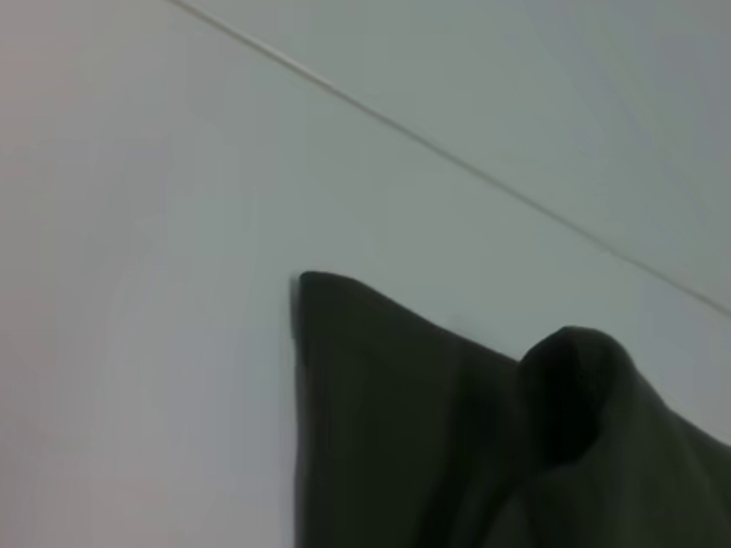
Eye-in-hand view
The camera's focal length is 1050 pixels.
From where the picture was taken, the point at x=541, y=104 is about 0.408 m away.
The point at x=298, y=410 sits 0.241 m from the camera.
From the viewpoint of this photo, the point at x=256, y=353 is 0.244 m away.
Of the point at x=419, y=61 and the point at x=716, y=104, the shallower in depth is the point at x=419, y=61.
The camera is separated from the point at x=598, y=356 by 0.291 m.
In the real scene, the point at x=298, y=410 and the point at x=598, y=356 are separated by 0.094 m, point to point.
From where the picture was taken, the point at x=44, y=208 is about 0.236 m away.
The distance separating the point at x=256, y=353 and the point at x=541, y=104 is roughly 0.207 m.
